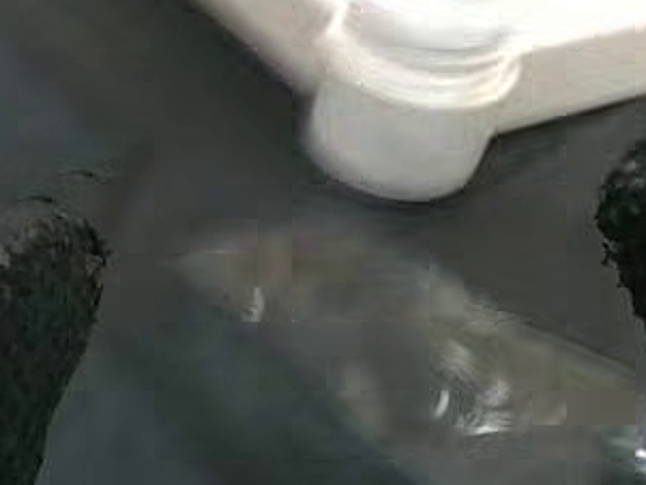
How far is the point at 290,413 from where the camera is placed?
195 millimetres

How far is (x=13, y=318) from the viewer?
0.249ft

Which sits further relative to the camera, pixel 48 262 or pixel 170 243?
pixel 170 243

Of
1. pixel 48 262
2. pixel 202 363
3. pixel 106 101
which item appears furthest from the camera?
pixel 106 101

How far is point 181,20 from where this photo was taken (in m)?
0.31

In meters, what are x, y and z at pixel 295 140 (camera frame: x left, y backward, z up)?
(0.009, -0.272, 0.032)

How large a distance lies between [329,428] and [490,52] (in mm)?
118

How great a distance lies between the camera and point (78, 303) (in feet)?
0.30

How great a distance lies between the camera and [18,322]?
77 mm

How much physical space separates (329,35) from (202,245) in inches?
3.20

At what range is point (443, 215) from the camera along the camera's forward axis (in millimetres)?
260

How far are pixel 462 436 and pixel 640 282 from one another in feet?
0.38

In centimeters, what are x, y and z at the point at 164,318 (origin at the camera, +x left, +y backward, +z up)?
(3.7, -20.7, -1.7)

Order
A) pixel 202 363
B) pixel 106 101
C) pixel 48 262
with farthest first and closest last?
1. pixel 106 101
2. pixel 202 363
3. pixel 48 262

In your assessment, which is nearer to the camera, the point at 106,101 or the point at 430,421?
the point at 430,421

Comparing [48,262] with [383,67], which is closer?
[48,262]

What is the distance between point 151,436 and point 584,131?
0.21 metres

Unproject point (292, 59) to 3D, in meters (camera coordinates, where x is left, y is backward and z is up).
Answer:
(0.011, -0.306, 0.065)

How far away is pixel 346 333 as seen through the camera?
21.8 cm

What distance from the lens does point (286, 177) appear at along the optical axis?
25.8 centimetres

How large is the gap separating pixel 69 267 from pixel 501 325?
0.527ft

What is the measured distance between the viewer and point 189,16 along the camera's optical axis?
31.5 centimetres
